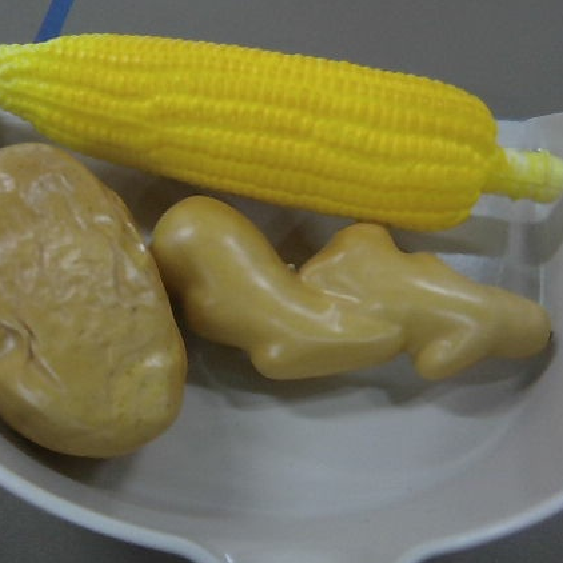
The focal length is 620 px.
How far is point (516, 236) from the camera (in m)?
0.24
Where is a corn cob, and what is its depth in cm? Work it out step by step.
Pixel: (324, 135)
Edges: (247, 195), (275, 52)
Span in the image = √((275 − 247)² + (195 − 52)²) = 146 px
Physical span ≈ 4.7 cm
Depth = focal length × physical span / span in the image = 620 × 4.7 / 146 = 20.0 cm
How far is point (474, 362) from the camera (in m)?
0.19
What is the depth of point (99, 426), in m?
0.15
